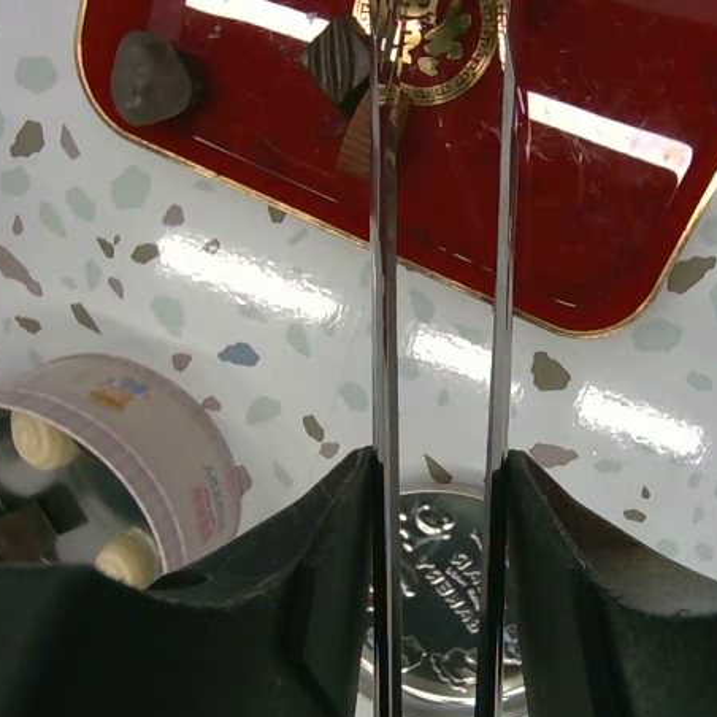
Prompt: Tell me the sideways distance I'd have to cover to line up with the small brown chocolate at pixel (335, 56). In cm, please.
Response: left by 3.9 cm

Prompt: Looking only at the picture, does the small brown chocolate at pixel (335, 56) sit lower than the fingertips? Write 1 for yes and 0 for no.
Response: 0

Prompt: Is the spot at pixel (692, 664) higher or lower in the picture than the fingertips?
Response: lower

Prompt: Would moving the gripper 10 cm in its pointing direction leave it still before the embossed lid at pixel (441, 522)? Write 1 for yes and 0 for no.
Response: 0

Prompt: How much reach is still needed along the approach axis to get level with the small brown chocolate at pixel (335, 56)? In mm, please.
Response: 155 mm

